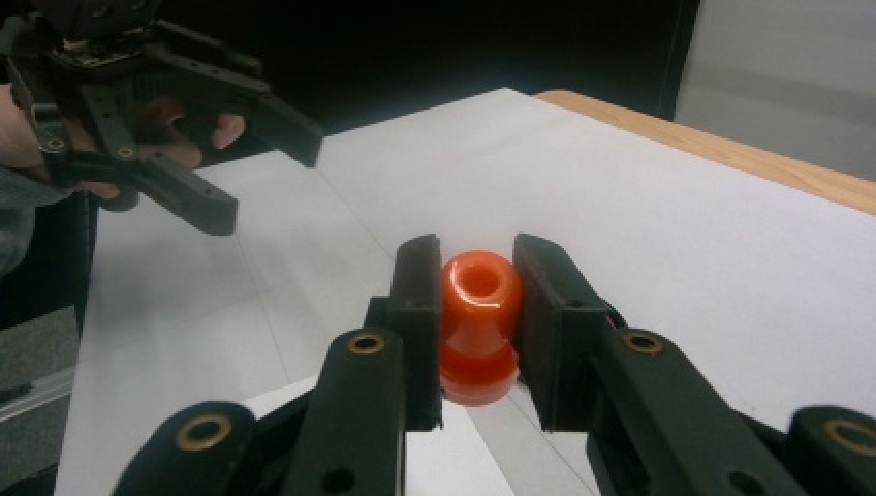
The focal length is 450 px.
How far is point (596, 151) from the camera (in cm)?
43.1
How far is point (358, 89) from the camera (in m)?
0.701
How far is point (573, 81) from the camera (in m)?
1.150
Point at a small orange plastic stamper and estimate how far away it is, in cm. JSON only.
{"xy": [478, 275], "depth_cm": 9.5}
